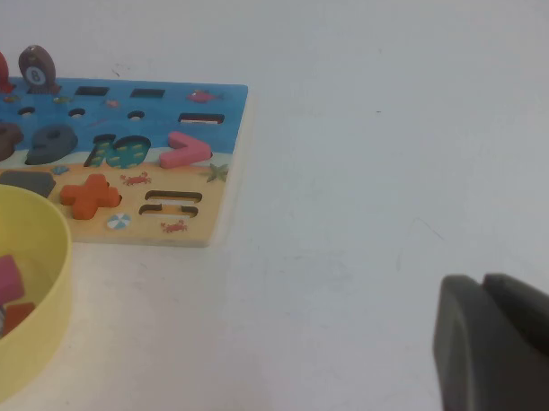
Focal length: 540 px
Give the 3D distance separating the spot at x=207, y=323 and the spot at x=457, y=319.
~6.6 inches

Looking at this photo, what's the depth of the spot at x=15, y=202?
~10.5 inches

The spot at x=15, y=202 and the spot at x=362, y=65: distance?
~11.1 inches

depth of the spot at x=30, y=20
~20.8 inches

